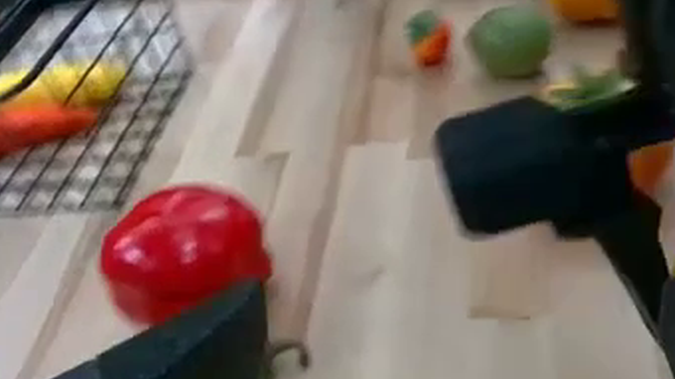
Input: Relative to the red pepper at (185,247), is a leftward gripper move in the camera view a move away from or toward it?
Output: toward
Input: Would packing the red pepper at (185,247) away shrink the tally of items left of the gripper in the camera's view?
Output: yes
